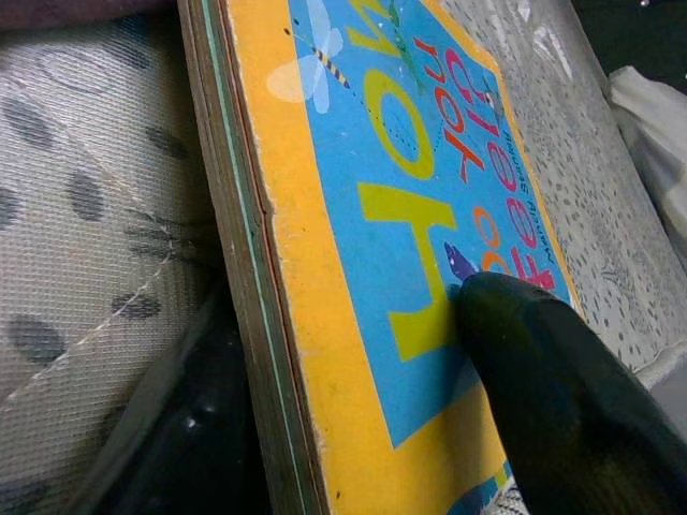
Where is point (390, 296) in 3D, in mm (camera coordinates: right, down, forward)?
(9, 8, 88)

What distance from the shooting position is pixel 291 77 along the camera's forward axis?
3.48 inches

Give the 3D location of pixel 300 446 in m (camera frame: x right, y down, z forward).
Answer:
(-0.007, 0.028, 0.065)

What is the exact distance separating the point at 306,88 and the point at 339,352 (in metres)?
0.055

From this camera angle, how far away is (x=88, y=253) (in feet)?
0.255

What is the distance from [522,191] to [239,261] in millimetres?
162

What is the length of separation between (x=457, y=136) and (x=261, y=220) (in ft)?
0.351

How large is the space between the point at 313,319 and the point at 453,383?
4.2cm

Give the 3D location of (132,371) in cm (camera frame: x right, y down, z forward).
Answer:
(-3.8, 2.1, 7.8)

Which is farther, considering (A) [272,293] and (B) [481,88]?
(B) [481,88]

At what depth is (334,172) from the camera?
8.9 centimetres

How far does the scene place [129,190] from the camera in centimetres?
8.5

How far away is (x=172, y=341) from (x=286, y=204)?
3.5 centimetres

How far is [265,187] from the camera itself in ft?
0.236

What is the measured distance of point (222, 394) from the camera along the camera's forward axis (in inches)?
2.55

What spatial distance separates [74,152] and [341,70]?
62 mm

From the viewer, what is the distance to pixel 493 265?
0.140 metres

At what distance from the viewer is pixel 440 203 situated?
0.124 metres

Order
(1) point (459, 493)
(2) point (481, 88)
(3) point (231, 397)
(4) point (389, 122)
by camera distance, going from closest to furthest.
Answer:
(3) point (231, 397) → (1) point (459, 493) → (4) point (389, 122) → (2) point (481, 88)

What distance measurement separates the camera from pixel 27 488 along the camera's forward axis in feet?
0.203

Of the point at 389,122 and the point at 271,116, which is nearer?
the point at 271,116

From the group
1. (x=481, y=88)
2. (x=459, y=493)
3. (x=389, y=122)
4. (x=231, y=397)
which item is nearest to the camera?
(x=231, y=397)

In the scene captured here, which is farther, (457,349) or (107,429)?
(457,349)
